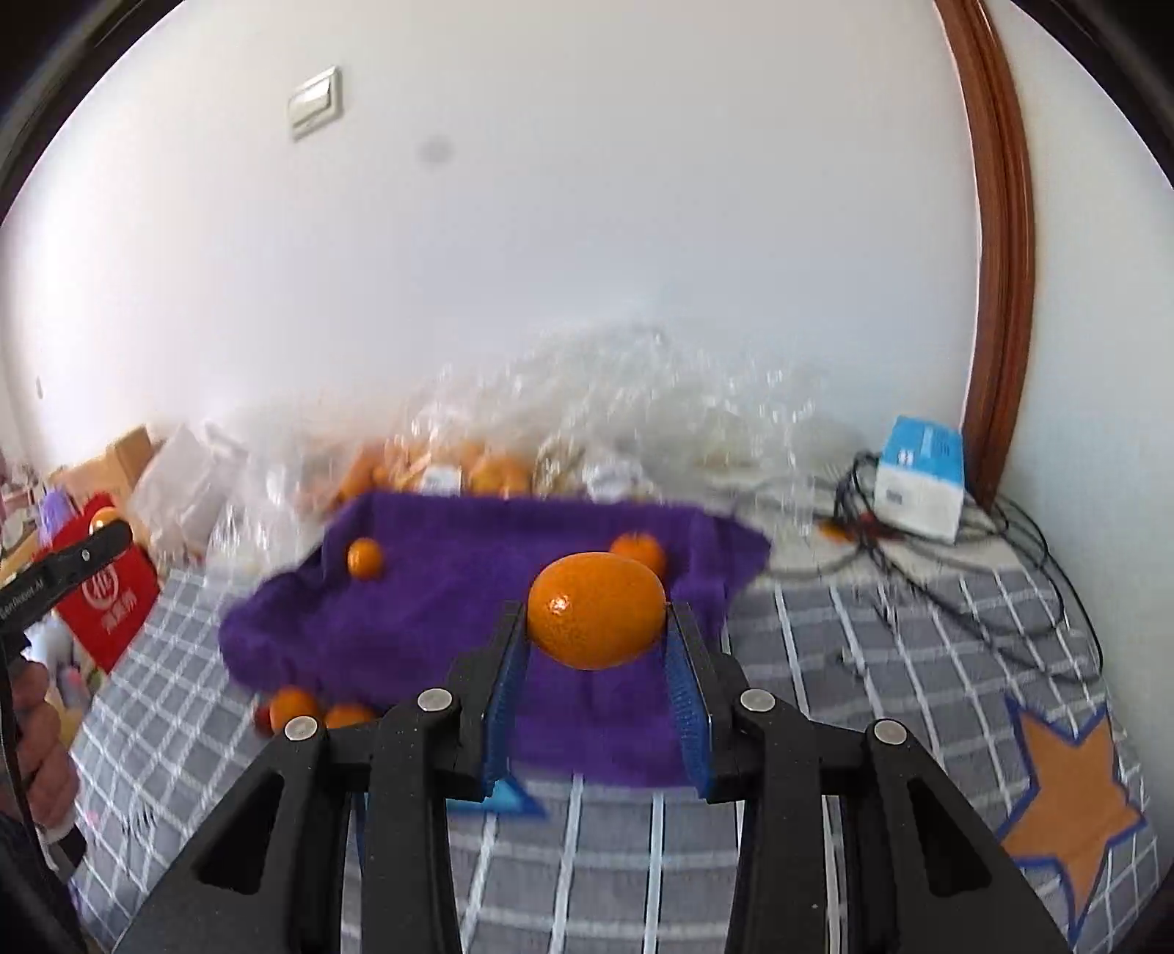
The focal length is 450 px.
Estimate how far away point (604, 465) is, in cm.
40.4
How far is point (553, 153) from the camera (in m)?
0.36
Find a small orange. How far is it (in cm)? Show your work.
Pixel: (593, 607)
Endpoints: (527, 611), (665, 611)
Size in the image = 665 - 527 = 138 px
Real size ~ 3.4 cm
Depth = focal length * real size / size in the image = 450 * 3.4 / 138 = 11.1 cm
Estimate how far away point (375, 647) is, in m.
0.29
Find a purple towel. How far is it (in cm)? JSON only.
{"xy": [320, 630], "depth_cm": 30.1}
